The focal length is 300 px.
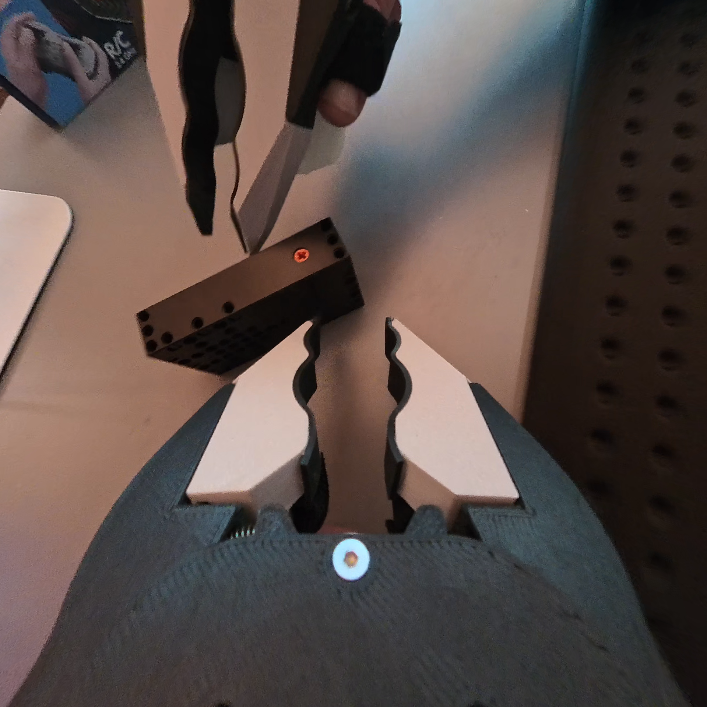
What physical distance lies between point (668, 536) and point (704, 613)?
27mm

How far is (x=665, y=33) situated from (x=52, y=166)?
45.5cm

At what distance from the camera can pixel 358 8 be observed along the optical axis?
0.092 meters

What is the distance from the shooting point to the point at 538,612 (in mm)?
43

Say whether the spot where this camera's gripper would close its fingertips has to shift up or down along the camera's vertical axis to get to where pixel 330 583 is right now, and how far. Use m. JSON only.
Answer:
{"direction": "down", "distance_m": 0.052}

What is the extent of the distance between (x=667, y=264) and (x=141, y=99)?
15.83 inches

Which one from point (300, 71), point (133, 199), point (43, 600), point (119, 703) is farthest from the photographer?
point (133, 199)

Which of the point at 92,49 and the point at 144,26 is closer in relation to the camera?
the point at 144,26

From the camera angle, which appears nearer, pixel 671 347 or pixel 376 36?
pixel 376 36

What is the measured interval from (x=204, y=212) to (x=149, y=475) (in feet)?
0.436

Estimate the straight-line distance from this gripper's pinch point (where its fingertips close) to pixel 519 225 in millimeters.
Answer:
124

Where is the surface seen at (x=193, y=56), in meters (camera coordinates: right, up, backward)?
(-0.062, 0.114, -0.114)

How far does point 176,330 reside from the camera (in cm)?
13.6

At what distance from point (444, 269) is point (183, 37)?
15.4cm

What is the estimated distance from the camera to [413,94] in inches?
8.56

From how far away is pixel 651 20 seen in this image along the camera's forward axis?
0.178 metres

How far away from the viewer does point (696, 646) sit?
0.111 m

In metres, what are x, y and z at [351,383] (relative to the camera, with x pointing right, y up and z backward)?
(-0.001, -0.018, -0.176)

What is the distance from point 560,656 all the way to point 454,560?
0.051 feet

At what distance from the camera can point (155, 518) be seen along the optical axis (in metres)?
0.059

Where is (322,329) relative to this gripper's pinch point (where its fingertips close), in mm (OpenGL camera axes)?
(-20, 0, -35)

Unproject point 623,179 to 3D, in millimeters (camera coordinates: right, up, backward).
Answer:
(144, 92, -158)

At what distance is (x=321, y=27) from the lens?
0.089 meters

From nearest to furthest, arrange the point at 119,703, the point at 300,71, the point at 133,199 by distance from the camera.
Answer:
1. the point at 119,703
2. the point at 300,71
3. the point at 133,199

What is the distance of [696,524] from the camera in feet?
0.392

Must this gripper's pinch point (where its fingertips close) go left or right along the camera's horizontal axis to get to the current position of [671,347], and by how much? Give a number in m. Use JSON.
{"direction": "right", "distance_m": 0.145}

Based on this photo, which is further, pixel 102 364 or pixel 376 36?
pixel 102 364
